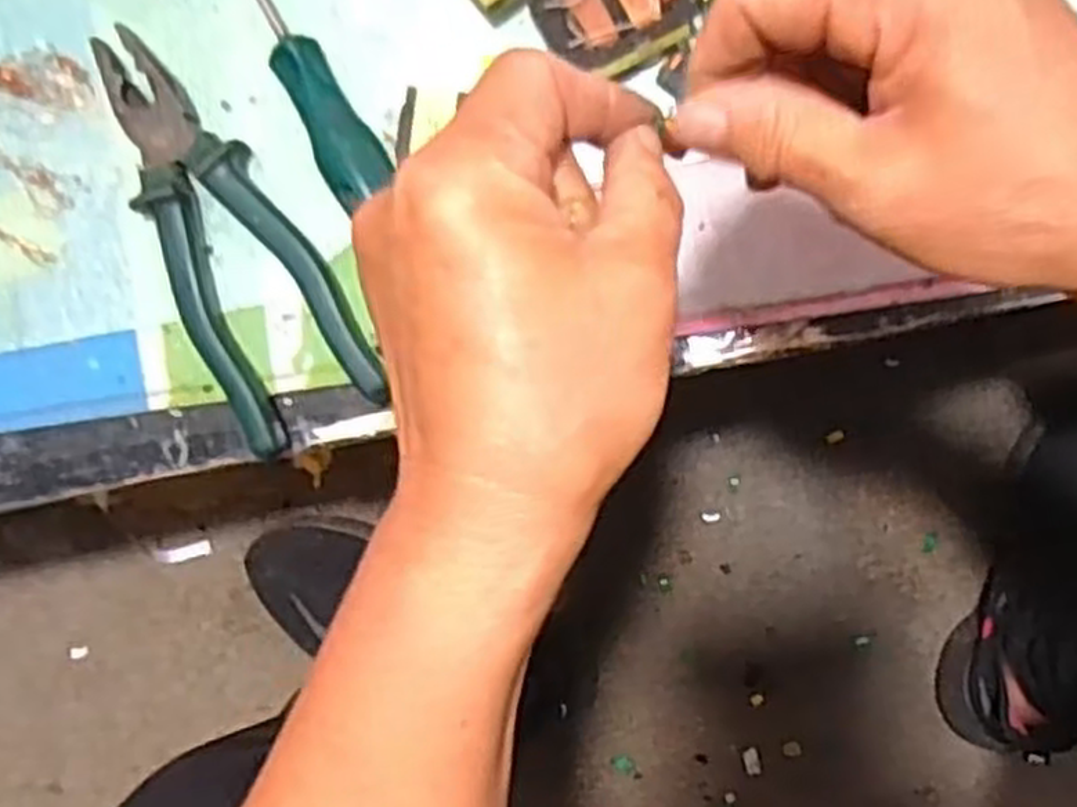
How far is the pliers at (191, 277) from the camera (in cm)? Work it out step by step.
Opposite edges: (100, 77), (286, 426)
True span across the line of sight ≈ 18.0 cm
Apparent span = √((286 - 100)² + (426 - 77)²) = 395 px
Focal length ≈ 1040 px
Distance from the camera = focal length · true span / apparent span = 1040 · 18.0 / 395 = 47.4 cm
